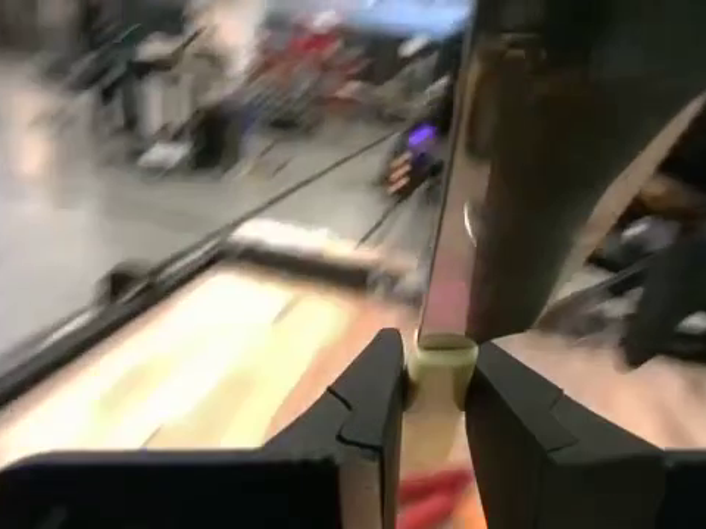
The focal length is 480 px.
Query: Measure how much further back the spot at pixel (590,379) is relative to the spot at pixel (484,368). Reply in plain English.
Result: 20.2 inches farther.
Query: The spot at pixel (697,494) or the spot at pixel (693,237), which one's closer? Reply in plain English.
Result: Pretty sure it's the spot at pixel (697,494).
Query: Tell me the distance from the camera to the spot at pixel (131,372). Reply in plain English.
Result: 21.2 inches from the camera.
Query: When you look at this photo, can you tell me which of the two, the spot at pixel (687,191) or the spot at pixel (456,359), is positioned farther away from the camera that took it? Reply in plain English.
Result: The more distant is the spot at pixel (687,191).
